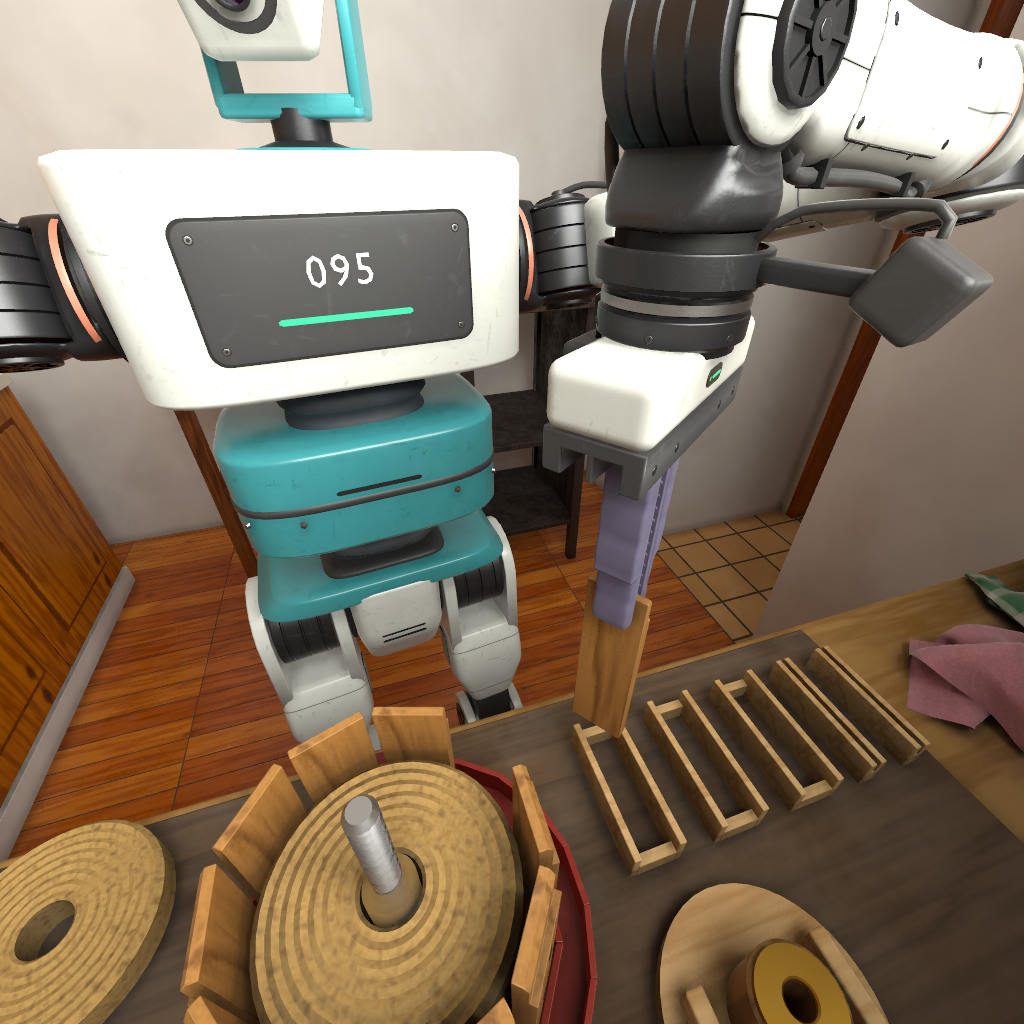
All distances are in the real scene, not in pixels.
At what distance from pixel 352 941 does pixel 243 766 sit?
1.333 metres

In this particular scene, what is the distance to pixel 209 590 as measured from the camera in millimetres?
1836

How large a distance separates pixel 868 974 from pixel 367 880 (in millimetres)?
345

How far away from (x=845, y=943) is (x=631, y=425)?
414mm

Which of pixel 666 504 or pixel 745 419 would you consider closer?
pixel 666 504

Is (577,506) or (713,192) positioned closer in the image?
(713,192)

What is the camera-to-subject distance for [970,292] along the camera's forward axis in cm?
13.6

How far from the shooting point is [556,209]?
460 mm

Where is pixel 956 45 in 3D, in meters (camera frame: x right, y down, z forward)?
(0.186, -0.196, 0.202)

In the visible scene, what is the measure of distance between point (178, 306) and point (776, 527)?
2.294 meters

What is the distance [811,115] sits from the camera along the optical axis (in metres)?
0.171

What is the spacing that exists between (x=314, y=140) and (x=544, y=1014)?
23.20 inches

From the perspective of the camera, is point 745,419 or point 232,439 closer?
point 232,439

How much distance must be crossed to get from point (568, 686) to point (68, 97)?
220.5 centimetres

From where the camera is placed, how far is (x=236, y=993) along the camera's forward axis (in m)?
0.219

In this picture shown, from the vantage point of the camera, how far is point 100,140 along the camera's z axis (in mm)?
1401

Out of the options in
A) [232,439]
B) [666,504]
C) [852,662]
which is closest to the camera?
[666,504]

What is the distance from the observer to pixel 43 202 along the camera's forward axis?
143.5cm

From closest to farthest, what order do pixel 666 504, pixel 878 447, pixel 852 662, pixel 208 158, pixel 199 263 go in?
pixel 666 504 → pixel 208 158 → pixel 199 263 → pixel 852 662 → pixel 878 447

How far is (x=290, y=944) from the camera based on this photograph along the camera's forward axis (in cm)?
22.9

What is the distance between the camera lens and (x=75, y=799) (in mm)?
1228

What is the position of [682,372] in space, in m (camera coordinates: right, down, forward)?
(0.063, -0.052, 0.179)

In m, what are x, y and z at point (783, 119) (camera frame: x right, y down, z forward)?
(0.086, -0.125, 0.153)
